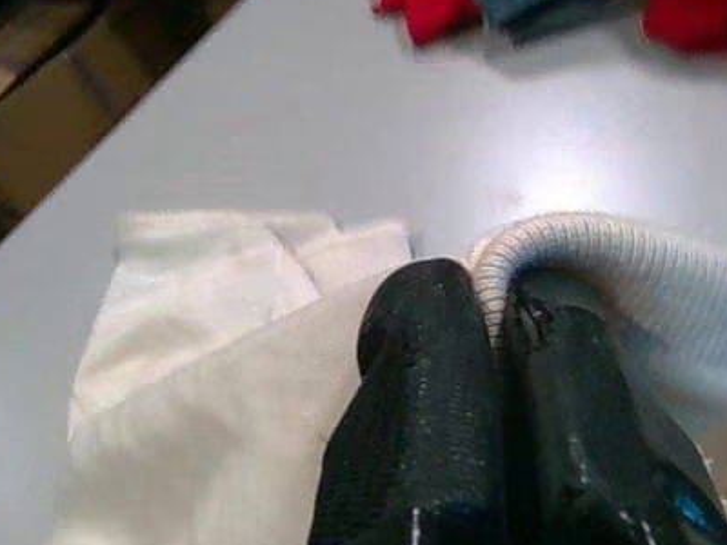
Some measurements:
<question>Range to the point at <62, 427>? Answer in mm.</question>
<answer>about 402 mm</answer>
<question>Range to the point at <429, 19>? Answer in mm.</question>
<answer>about 530 mm</answer>
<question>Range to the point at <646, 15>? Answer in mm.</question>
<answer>about 449 mm</answer>
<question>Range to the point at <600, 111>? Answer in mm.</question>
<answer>about 421 mm</answer>
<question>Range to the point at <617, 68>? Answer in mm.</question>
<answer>about 444 mm</answer>
